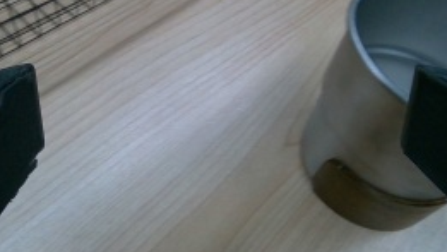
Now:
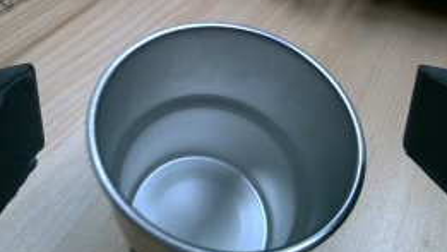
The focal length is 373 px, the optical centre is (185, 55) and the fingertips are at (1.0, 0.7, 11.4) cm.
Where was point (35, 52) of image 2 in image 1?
[203, 2]
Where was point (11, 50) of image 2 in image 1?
out of view
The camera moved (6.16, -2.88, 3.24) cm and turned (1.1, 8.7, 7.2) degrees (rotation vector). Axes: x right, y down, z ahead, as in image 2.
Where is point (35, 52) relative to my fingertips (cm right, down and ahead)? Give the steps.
In image 1: (203, 2)
Lens distortion: small
Corrected for the turn = (203, 2) rotated by (-1.1, -8.7, -7.2) degrees = (140, 11)
Shift in x = 140 - 35 = 105 px
Pixels from centre = 140 - 185 = -45 px
Depth = (focal length * move right - pixels from centre * move ahead) / shift = (373 * 6.16 - (-45) * 3.24) / 105 = (2297.68 - (-145.8)) / 105 = 2443.48 / 105 = 23.3 cm
Right of the camera = (x - centre x) * depth / focal length = (35 - 185) * 23.3 / 373 = -9.4 cm
Down from the camera = (y - centre y) * depth / focal length = (52 - 55) * 23.3 / 373 = -0.2 cm
From the fingertips = (right, down, depth) - fingertips = (-9.4, -0.2, 23.3) - (1.0, 0.7, 11.4) = (-10.4, -0.9, 11.9) cm
Is that point where the fingertips would close? no
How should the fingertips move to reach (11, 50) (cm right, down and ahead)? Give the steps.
In image 1: out of view, so can't triangulate
Depth by eye ~ 22.8 cm
Right of the camera = (x - centre x) * depth / focal length = (11 - 185) * 22.8 / 373 = -10.6 cm
Down from the camera = (y - centre y) * depth / focal length = (50 - 55) * 22.8 / 373 = -0.3 cm
From the fingertips = (right, down, depth) - fingertips = (-10.6, -0.3, 22.8) - (1.0, 0.7, 11.4) = (-11.6, -1.0, 11.4) cm
Is that point where the fingertips would close? no
